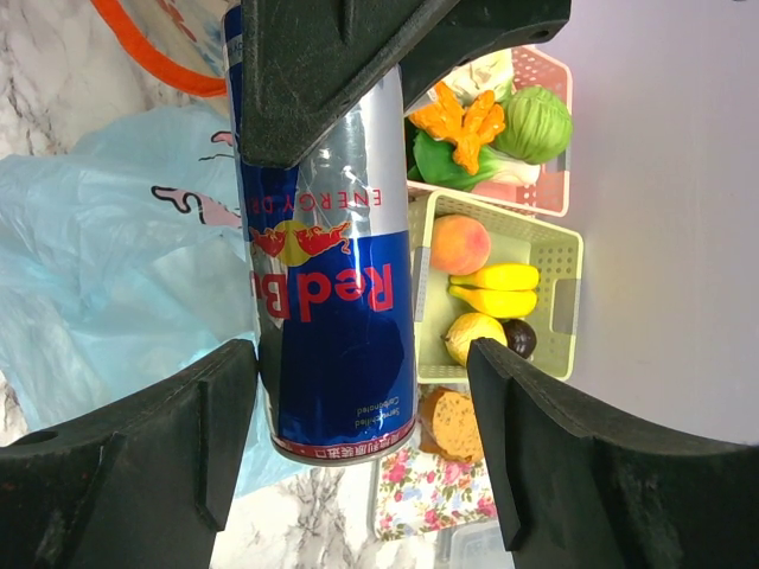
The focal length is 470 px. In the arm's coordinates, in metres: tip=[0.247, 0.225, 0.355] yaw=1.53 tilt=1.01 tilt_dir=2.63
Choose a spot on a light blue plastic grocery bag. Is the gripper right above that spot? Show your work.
Light blue plastic grocery bag: at (101, 295)
Going straight down, the gripper lands at: (363, 348)
Error right in the picture ≈ -0.058 m
Error up in the picture ≈ 0.015 m
Picture right, in the arm's axes = (cos(yaw), sin(yaw)) = (cos(1.53), sin(1.53)) = (0.041, 0.999)
Picture up, in the arm's axes = (-sin(yaw), cos(yaw)) = (-0.999, 0.041)
Move = error right × picture right + error up × picture up = -0.058 × (0.041, 0.999) + 0.015 × (-0.999, 0.041) = (-0.017, -0.057) m
Goal = tip + move = (0.247, 0.225) + (-0.017, -0.057) = (0.230, 0.168) m
Length of the move = √((-0.017)² + (-0.057)²) = 0.059 m
Lined up (within 0.02 m)? 0.059 ≥ 0.02, so no
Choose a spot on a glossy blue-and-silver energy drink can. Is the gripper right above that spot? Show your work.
Glossy blue-and-silver energy drink can: at (325, 219)
Going straight down, the gripper lands at: (363, 348)
Error right in the picture ≈ -0.022 m
Error up in the picture ≈ 0.038 m
Picture right, in the arm's axes = (cos(yaw), sin(yaw)) = (cos(1.53), sin(1.53)) = (0.041, 0.999)
Picture up, in the arm's axes = (-sin(yaw), cos(yaw)) = (-0.999, 0.041)
Move = error right × picture right + error up × picture up = -0.022 × (0.041, 0.999) + 0.038 × (-0.999, 0.041) = (-0.039, -0.020) m
Goal = tip + move = (0.247, 0.225) + (-0.039, -0.020) = (0.208, 0.205) m
Length of the move = √((-0.039)² + (-0.020)²) = 0.044 m
Lined up (within 0.02 m)? 0.044 ≥ 0.02, so no
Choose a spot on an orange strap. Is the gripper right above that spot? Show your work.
Orange strap: at (196, 83)
Going straight down, the gripper lands at: (363, 348)
Error right in the picture ≈ 0.002 m
Error up in the picture ≈ 0.157 m
Picture right, in the arm's axes = (cos(yaw), sin(yaw)) = (cos(1.53), sin(1.53)) = (0.041, 0.999)
Picture up, in the arm's axes = (-sin(yaw), cos(yaw)) = (-0.999, 0.041)
Move = error right × picture right + error up × picture up = 0.002 × (0.041, 0.999) + 0.157 × (-0.999, 0.041) = (-0.157, 0.008) m
Goal = tip + move = (0.247, 0.225) + (-0.157, 0.008) = (0.090, 0.233) m
Length of the move = √((-0.157)² + 0.008²) = 0.157 m
Lined up (within 0.02 m)? 0.157 ≥ 0.02, so no
